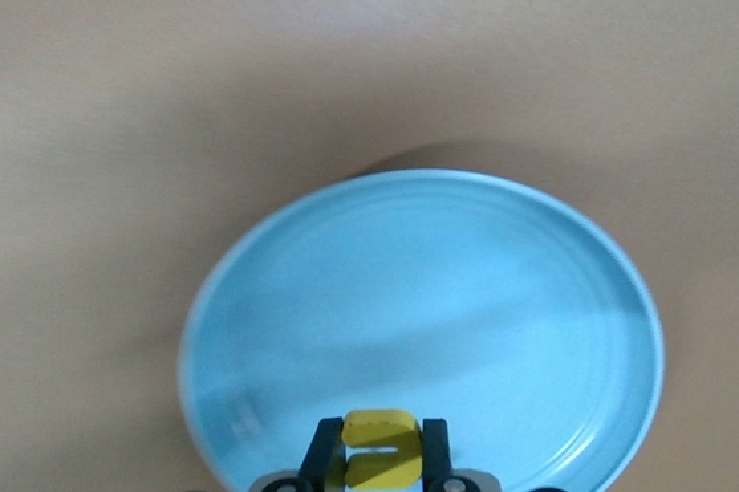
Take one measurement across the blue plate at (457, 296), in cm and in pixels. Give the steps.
Actual size ~ 18.7 cm
Opposite edges: (185, 331), (662, 338)
Apparent size = sqrt((662 - 185)**2 + (338 - 331)**2) = 477 px
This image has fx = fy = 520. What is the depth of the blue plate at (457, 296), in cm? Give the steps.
Distance = focal length * actual size / apparent size = 520 * 18.7 / 477 = 20.4 cm
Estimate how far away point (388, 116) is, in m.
0.19
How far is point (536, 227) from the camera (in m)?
0.20
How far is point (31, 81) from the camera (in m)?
0.18
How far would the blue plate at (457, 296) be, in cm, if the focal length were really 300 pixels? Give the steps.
Distance = focal length * actual size / apparent size = 300 * 18.7 / 477 = 11.8 cm
